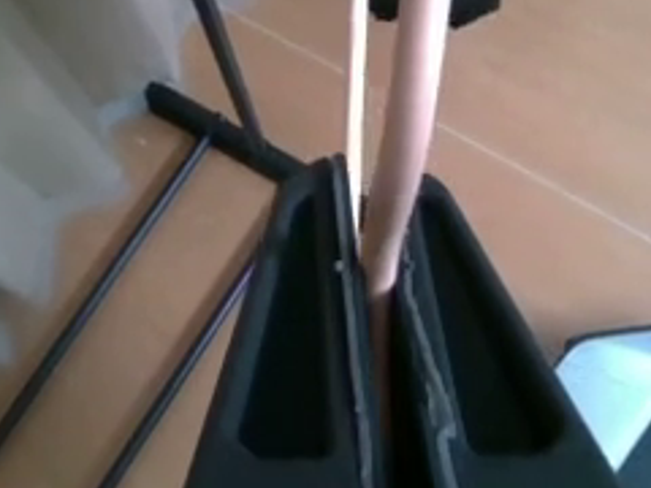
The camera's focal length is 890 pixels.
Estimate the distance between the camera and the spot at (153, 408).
3.9 ft
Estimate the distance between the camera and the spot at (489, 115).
4.2 ft
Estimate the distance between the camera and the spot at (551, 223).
4.0 ft
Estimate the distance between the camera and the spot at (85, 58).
4.0 ft
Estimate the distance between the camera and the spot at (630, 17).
4.3 ft
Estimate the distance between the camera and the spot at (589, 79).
4.2 ft
